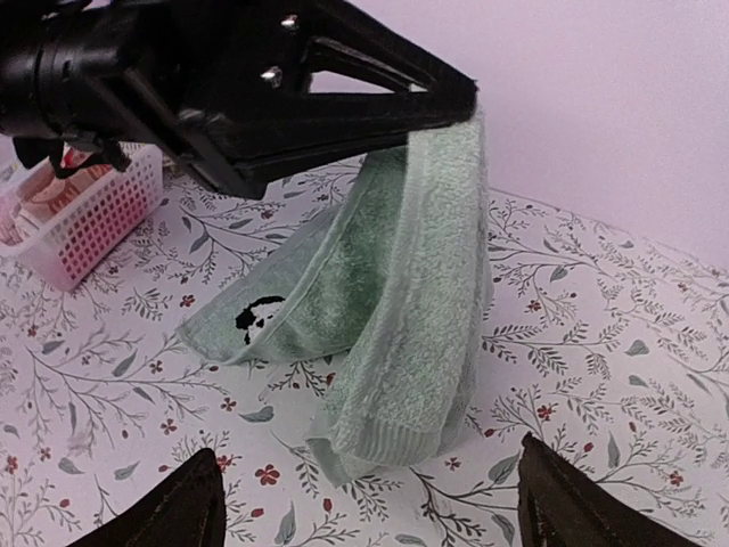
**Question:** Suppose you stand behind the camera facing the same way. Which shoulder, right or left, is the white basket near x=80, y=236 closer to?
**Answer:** left

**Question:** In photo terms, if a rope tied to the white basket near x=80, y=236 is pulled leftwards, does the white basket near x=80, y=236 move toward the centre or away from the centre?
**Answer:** away from the centre

